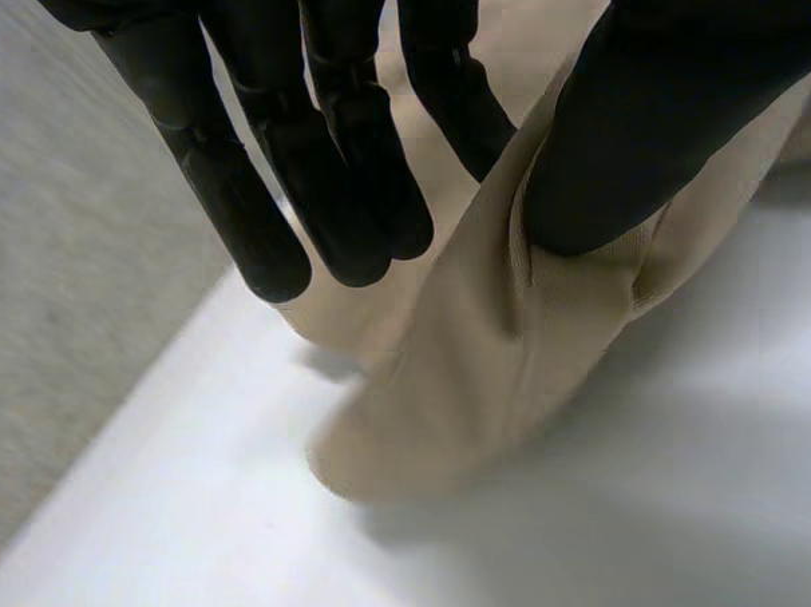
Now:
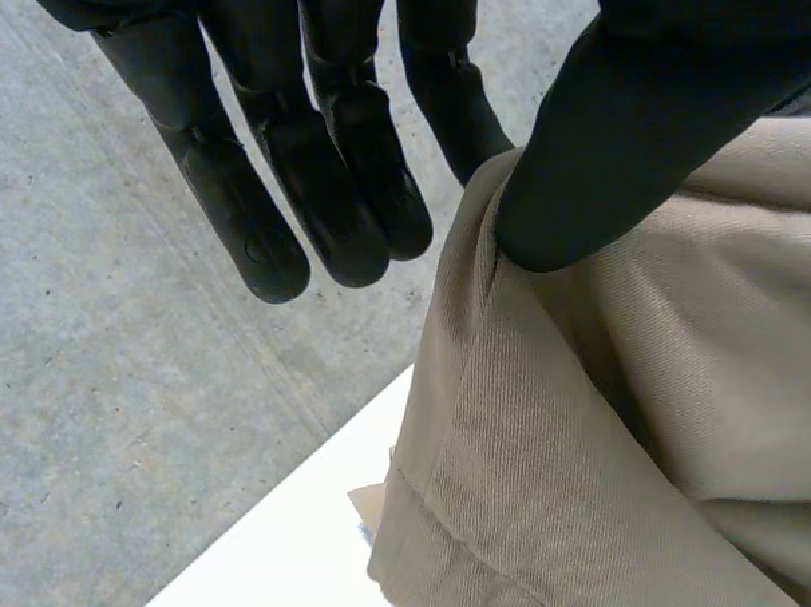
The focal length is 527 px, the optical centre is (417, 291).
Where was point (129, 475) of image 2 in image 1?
[52, 286]
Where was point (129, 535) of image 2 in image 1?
[75, 347]
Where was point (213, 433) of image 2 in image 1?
[135, 232]
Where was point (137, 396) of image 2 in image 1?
[29, 200]
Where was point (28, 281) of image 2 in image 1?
out of view
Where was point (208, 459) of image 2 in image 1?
[138, 259]
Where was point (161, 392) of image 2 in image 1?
[58, 193]
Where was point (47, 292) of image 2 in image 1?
out of view
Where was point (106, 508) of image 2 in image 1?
[38, 324]
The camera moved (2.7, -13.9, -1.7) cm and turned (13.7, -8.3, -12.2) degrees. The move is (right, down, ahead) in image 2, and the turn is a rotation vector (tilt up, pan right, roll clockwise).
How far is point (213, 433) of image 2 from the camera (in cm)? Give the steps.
Same point in image 1: (135, 232)
Lens distortion: small
Corrected for the turn = (135, 232) rotated by (-13.7, 8.3, 12.2) degrees = (233, 311)
Parallax in y = 311 - 433 = -122 px
Pixels from centre = 311 - 291 = 20 px
Depth = (focal length × move down - pixels from centre × move ahead) / parallax = (527 × (-13.9) - 20 × (-1.7)) / (-122) = (-7325.3 - (-34)) / (-122) = -7291.3 / (-122) = 59.8 cm
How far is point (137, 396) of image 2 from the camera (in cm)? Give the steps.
Same point in image 1: (29, 200)
Lens distortion: small
Corrected for the turn = (29, 200) rotated by (-13.7, 8.3, 12.2) degrees = (156, 265)
Parallax in y = 265 - 396 = -131 px
Pixels from centre = 265 - 291 = -26 px
Depth = (focal length × move down - pixels from centre × move ahead) / parallax = (527 × (-13.9) - (-26) × (-1.7)) / (-131) = (-7325.3 - 44.2) / (-131) = -7369.5 / (-131) = 56.3 cm
